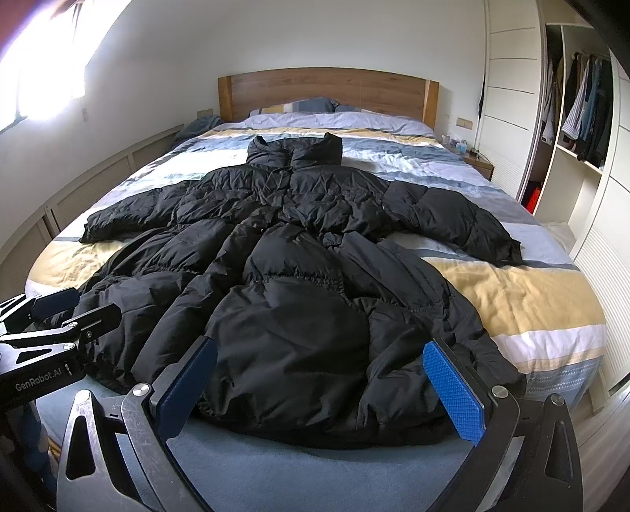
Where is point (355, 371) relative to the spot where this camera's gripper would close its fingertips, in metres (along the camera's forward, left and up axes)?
(0.070, -0.030, -0.053)

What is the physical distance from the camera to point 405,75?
138.7 centimetres

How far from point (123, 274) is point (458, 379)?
0.455 meters

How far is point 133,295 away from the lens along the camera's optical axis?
0.223 m

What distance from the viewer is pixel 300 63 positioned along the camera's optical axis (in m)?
1.406

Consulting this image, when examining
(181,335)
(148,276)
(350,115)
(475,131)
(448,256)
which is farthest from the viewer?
(475,131)

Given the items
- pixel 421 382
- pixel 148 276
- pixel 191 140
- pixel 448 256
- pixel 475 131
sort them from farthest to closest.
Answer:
1. pixel 475 131
2. pixel 191 140
3. pixel 448 256
4. pixel 148 276
5. pixel 421 382

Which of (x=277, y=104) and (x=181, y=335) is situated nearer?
(x=181, y=335)

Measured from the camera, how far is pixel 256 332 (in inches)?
8.36

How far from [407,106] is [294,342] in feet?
6.805

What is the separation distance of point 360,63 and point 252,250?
196.2 centimetres

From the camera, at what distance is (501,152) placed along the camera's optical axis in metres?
1.345

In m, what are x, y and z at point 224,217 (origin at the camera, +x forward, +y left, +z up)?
(0.417, 0.178, 0.097)

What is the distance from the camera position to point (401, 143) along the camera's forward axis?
46.58 inches

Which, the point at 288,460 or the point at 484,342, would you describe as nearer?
the point at 288,460

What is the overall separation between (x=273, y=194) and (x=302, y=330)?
0.398 meters

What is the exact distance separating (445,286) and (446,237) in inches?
7.73

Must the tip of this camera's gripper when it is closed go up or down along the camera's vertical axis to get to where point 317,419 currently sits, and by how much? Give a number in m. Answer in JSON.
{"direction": "down", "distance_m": 0.073}

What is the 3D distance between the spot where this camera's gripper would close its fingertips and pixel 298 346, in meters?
0.086

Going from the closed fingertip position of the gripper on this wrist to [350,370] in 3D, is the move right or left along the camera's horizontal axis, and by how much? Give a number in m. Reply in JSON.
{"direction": "right", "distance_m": 0.025}

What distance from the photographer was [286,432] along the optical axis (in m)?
0.159

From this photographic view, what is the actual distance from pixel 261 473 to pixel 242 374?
106mm

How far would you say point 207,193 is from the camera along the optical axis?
1.707ft

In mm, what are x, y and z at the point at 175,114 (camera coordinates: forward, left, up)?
(1556, 1303, 1402)

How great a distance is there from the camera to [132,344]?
0.176 metres

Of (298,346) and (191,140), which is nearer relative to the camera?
(298,346)

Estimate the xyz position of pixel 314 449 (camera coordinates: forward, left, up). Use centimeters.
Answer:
(18.3, 0.6, -17.1)
